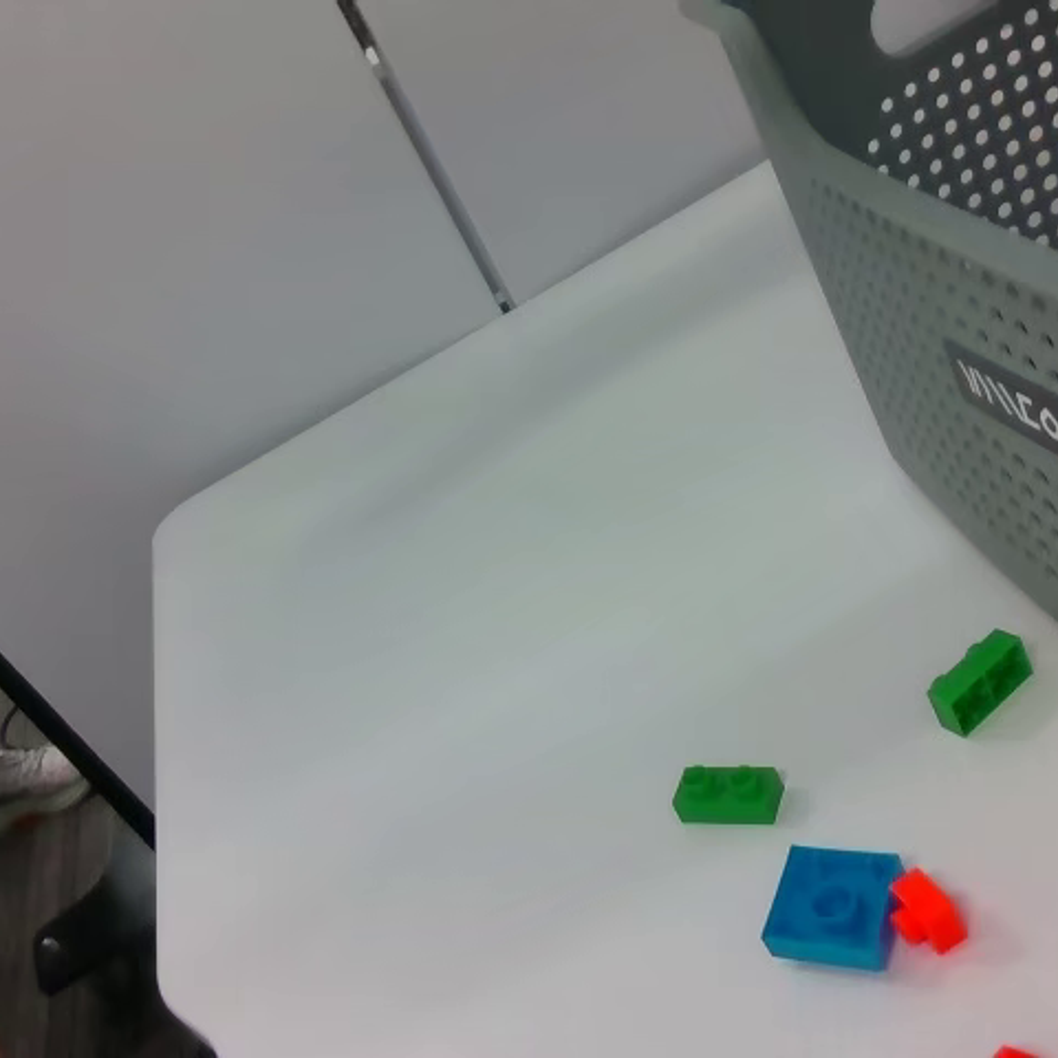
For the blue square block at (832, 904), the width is 31 millimeters.
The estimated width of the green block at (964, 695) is 18 millimeters.
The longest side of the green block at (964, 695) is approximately 34 millimeters.
